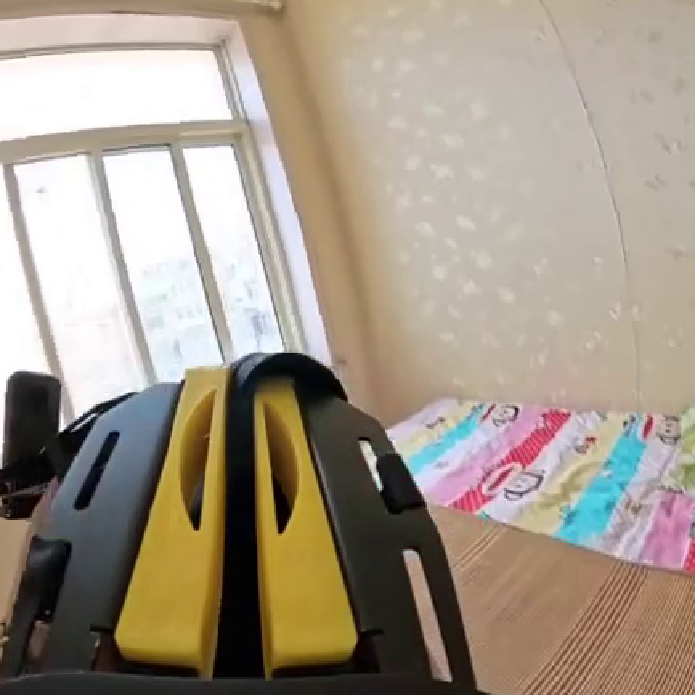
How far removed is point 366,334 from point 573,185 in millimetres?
1376

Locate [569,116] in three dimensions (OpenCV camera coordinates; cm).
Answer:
(85.5, -83.9, 148.8)

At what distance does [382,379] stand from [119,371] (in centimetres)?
142.4

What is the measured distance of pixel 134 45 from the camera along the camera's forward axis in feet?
6.704

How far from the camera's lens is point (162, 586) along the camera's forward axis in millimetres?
59

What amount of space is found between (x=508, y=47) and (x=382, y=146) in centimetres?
80.8

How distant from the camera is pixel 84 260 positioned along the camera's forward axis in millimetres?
1821

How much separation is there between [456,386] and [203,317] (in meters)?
1.305

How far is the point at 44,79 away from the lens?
5.701ft

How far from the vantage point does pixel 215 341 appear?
87.72 inches

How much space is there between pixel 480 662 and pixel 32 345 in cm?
196.0

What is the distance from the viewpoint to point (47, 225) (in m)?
1.719

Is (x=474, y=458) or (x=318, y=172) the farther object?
(x=318, y=172)

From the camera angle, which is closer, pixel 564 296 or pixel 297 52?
pixel 564 296

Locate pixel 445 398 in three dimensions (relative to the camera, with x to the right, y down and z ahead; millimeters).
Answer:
(490, 246, 2236)

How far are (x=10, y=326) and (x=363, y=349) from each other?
182.6 centimetres

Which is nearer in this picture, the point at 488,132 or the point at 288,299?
the point at 488,132

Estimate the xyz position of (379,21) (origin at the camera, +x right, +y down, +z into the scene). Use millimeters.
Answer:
(242, -1577, 1918)

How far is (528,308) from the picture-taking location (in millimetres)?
1839

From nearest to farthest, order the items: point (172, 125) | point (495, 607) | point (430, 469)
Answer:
point (495, 607), point (430, 469), point (172, 125)

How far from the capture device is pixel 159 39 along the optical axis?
210.3 centimetres

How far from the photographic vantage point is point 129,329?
75.82 inches

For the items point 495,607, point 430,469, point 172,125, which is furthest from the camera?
point 172,125
